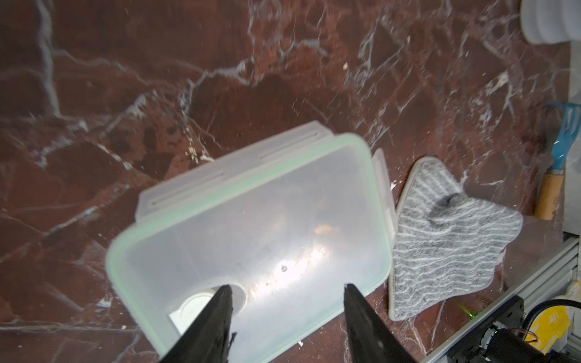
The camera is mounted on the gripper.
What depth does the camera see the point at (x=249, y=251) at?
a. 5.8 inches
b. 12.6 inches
a. 5.8 inches
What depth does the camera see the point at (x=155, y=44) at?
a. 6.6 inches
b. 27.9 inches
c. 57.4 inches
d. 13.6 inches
a. 6.6 inches
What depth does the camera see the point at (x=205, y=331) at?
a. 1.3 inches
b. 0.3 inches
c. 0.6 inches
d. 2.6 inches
d. 2.6 inches
